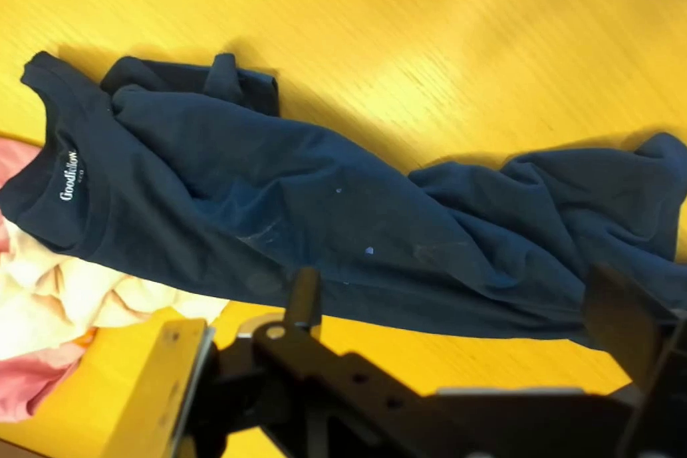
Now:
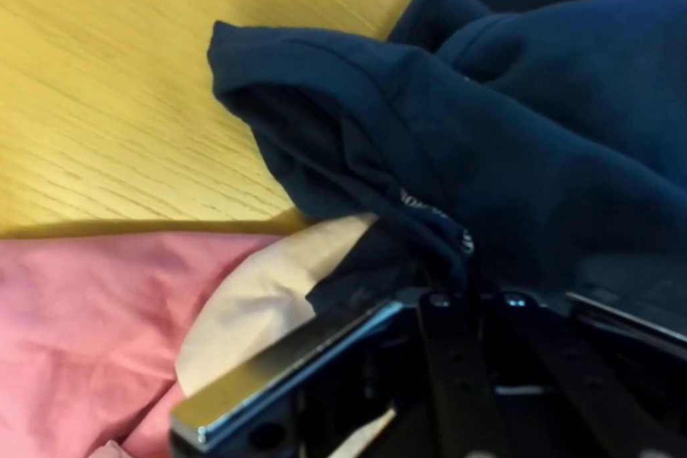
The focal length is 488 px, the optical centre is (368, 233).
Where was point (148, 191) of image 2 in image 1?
[5, 117]
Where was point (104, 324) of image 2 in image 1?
out of view
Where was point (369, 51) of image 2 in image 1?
[83, 87]
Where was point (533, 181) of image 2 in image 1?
[144, 162]
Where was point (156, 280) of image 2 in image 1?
[1, 163]
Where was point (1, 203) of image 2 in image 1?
out of view
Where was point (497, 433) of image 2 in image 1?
on the gripper
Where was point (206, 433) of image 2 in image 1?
on the gripper
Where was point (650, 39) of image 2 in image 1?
[201, 114]
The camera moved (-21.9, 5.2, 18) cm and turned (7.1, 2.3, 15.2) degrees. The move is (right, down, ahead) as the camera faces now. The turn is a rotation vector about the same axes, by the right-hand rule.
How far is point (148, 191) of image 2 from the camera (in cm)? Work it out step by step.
Match in image 1: (5, 117)
Lens distortion: small
With the camera's turn undone = (5, 117) rotated by (-7.1, -2.3, -15.2) degrees = (-33, 279)
Parallax in x = -33 − 148 = -181 px
Pixels from centre = -33 − 368 = -401 px
Depth = (focal length × move right − pixels from centre × move ahead) ÷ parallax = (488 × (-21.9) − (-401) × 18) ÷ (-181) = (-10687.2 − (-7218)) ÷ (-181) = -3469.2 ÷ (-181) = 19.2 cm
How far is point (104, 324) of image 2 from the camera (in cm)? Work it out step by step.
Match in image 1: out of view, so can't triangulate
Depth ≈ 19.4 cm
